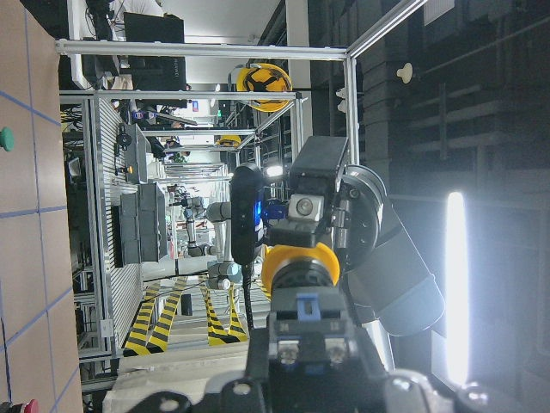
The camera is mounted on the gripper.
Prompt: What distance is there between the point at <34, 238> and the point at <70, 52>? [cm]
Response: 57.8 cm

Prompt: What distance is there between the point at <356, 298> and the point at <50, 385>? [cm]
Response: 87.3 cm

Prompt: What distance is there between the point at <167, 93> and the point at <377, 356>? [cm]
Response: 181.8 cm

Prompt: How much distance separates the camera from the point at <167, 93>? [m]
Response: 1.775 m

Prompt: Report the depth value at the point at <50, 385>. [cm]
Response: 95.0 cm

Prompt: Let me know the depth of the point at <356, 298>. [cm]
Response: 44.1 cm

